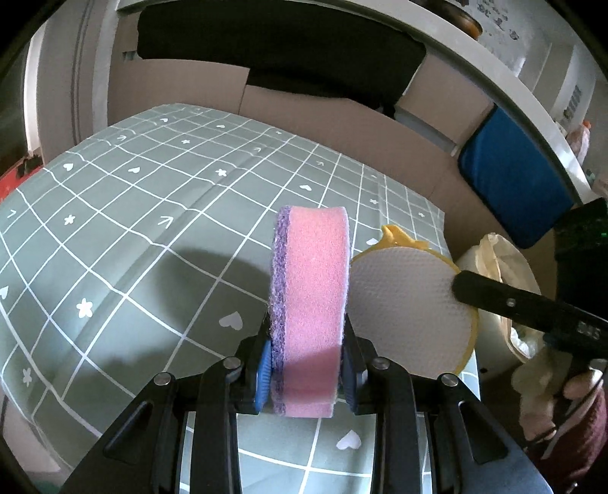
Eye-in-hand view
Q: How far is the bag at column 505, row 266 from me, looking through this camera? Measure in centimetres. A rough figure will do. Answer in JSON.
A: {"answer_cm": 35}
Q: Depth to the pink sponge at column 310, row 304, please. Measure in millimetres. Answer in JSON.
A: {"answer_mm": 91}
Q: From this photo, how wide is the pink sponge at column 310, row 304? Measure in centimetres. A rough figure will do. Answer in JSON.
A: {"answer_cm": 3}
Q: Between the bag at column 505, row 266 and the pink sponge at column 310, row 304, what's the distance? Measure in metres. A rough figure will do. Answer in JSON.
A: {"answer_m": 0.49}
